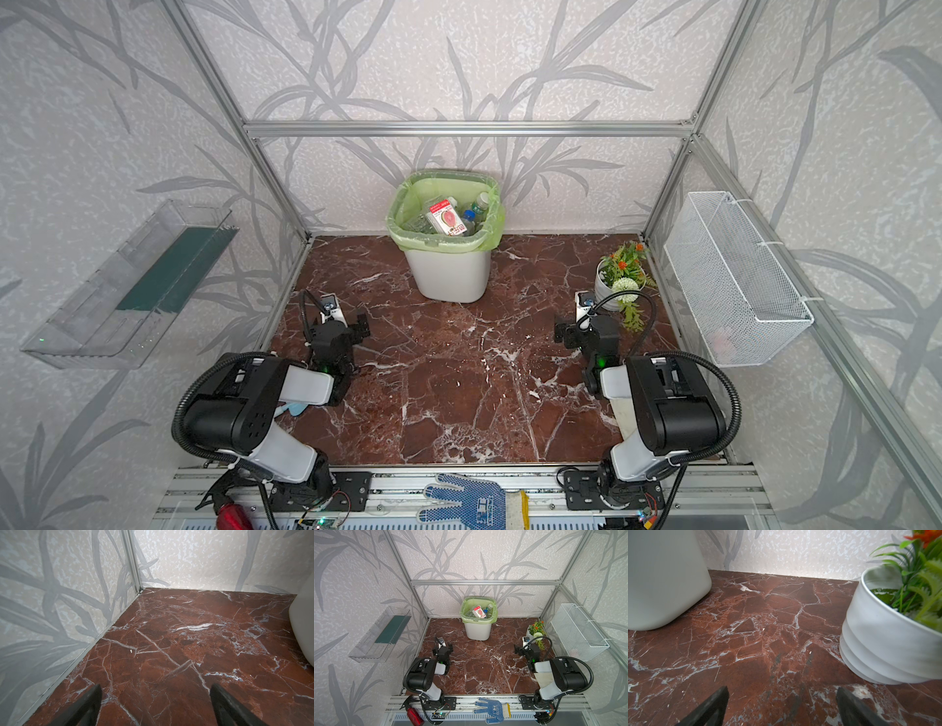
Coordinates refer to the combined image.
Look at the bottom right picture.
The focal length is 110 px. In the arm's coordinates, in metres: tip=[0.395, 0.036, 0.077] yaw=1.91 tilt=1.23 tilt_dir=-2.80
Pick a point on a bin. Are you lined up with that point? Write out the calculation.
Bin: pixel (661, 581)
Going straight down, the gripper lands at: (779, 708)
Gap right in the picture ~ -0.205 m
Gap up in the picture ~ 0.162 m
Picture right, in the arm's axes = (cos(yaw), sin(yaw)) = (cos(1.91), sin(1.91)) = (-0.333, 0.943)
Picture up, in the arm's axes = (-sin(yaw), cos(yaw)) = (-0.943, -0.333)
Move = gap right * picture right + gap up * picture up = -0.205 * (-0.333, 0.943) + 0.162 * (-0.943, -0.333) = (-0.085, -0.247) m
New position = tip + move = (0.395, 0.036) + (-0.085, -0.247) = (0.310, -0.211) m
Distance to move = sqrt((-0.085)**2 + (-0.247)**2) = 0.261 m
Lined up (within 0.02 m)? 0.261 >= 0.02, so no
